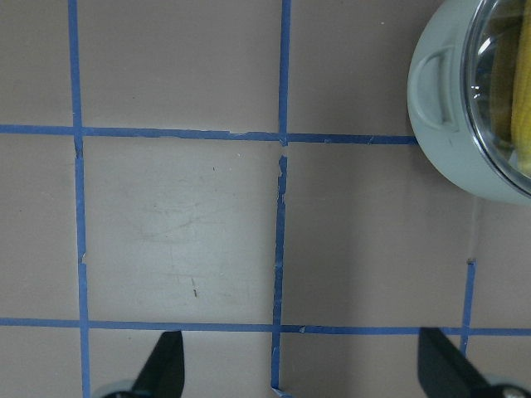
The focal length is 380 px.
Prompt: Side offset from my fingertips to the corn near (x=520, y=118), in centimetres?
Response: 23.4 to the right

